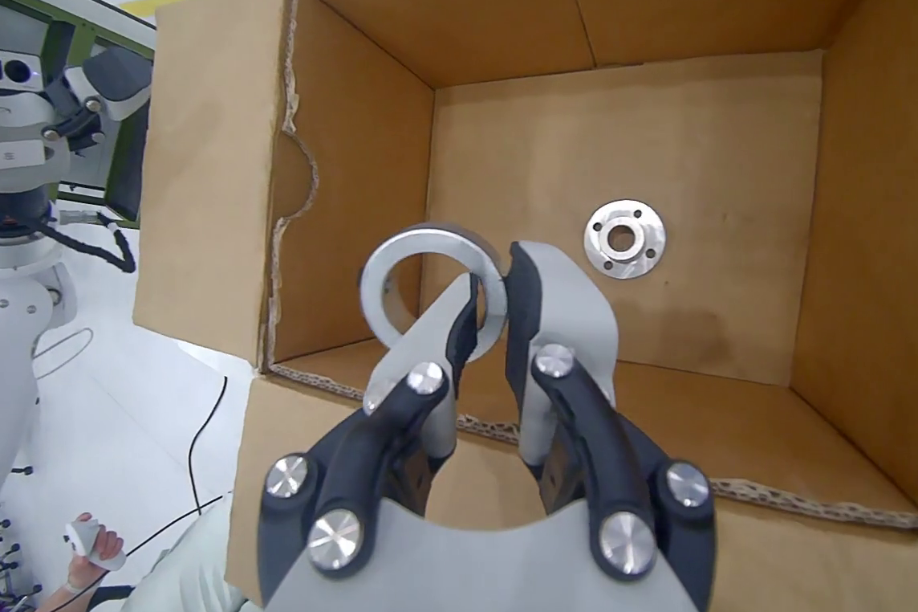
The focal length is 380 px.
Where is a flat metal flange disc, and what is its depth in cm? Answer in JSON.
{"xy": [623, 240], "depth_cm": 28.1}
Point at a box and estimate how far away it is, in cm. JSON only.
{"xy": [879, 189], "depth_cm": 15.7}
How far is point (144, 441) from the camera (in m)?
1.641
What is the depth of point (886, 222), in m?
0.150
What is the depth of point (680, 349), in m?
0.269
